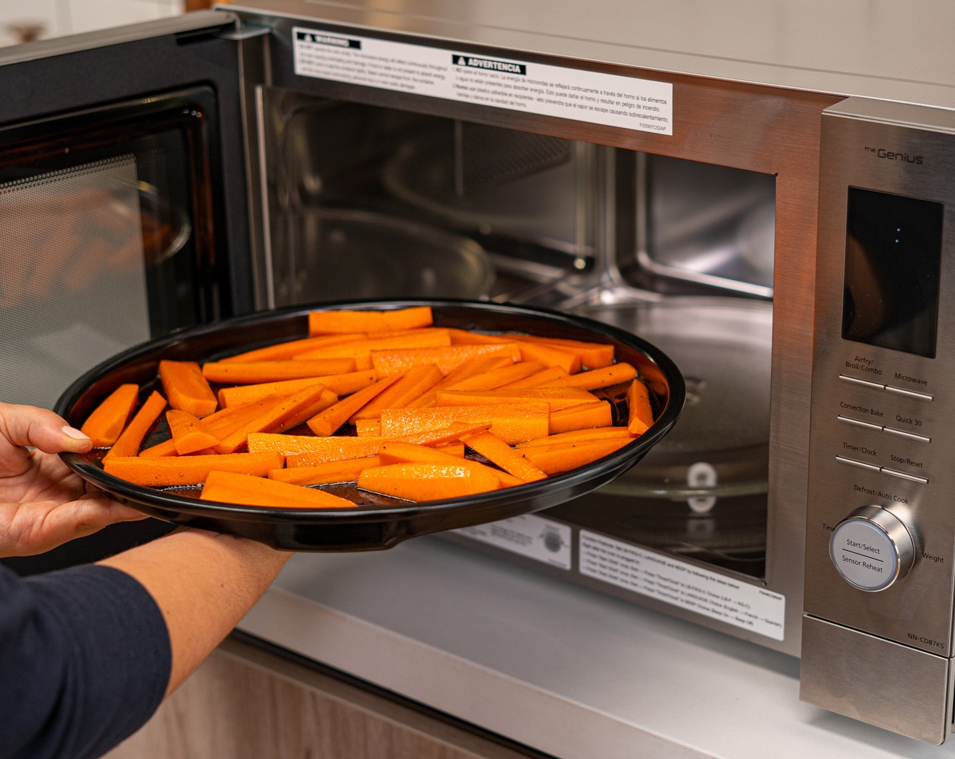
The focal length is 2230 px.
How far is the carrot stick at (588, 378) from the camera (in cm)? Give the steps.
Opposite edges: (541, 387), (631, 365)
Real span ≈ 5.4 cm
Span in the image = √((631 − 541)² + (387 − 365)²) = 93 px
Distance = focal length × real span ÷ span in the image = 2230 × 5.4 ÷ 93 = 129.5 cm
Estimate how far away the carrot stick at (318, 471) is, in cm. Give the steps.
Opposite edges: (271, 479), (381, 464)
Real span ≈ 6.1 cm
Span in the image = √((381 − 271)² + (479 − 464)²) = 111 px
Distance = focal length × real span ÷ span in the image = 2230 × 6.1 ÷ 111 = 122.5 cm
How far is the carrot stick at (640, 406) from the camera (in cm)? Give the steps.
Opposite edges: (638, 379), (637, 435)
Real span ≈ 3.1 cm
Span in the image = √((638 − 637)² + (435 − 379)²) = 56 px
Distance = focal length × real span ÷ span in the image = 2230 × 3.1 ÷ 56 = 123.4 cm
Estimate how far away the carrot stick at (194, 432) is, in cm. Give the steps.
Opposite edges: (173, 409), (186, 454)
Real span ≈ 2.6 cm
Span in the image = √((186 − 173)² + (454 − 409)²) = 47 px
Distance = focal length × real span ÷ span in the image = 2230 × 2.6 ÷ 47 = 123.4 cm
